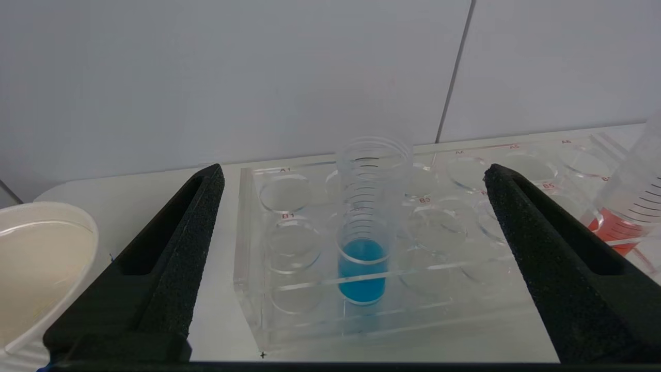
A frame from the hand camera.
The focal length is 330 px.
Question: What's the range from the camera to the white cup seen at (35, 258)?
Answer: 17 cm

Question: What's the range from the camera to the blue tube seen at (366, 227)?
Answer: 19 cm

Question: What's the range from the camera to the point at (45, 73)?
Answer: 24 cm

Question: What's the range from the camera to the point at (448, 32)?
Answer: 26 cm

